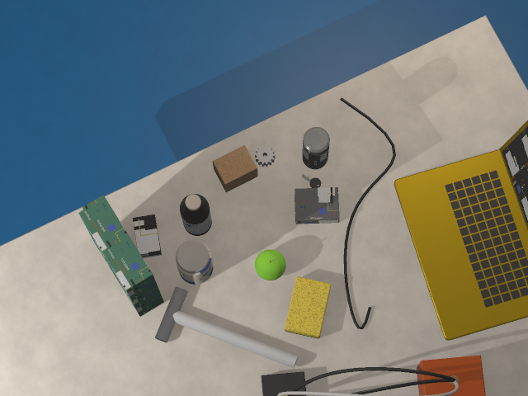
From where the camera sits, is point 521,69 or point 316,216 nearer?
point 316,216

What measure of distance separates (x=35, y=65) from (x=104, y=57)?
18.7 centimetres

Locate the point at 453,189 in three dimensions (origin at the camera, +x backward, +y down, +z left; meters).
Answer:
(-3.161, -0.018, -0.385)

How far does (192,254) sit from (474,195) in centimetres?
59.3

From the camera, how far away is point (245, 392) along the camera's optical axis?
10.097 ft

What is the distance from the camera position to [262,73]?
4.162 metres

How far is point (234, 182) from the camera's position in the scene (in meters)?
3.139

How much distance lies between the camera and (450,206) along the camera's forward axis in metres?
3.153

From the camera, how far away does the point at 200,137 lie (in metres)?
4.121

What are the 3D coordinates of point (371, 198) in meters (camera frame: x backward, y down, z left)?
(-3.172, 0.001, -0.220)

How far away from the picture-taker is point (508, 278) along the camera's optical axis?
3.115 metres

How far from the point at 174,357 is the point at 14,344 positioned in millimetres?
321

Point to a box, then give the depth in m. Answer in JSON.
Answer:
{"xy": [147, 236], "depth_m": 3.119}

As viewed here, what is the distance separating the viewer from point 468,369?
2.970m

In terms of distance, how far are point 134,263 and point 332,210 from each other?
0.479m

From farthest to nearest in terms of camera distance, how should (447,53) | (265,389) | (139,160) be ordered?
(139,160) → (447,53) → (265,389)

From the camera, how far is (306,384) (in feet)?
9.794

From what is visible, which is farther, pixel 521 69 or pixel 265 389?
pixel 521 69
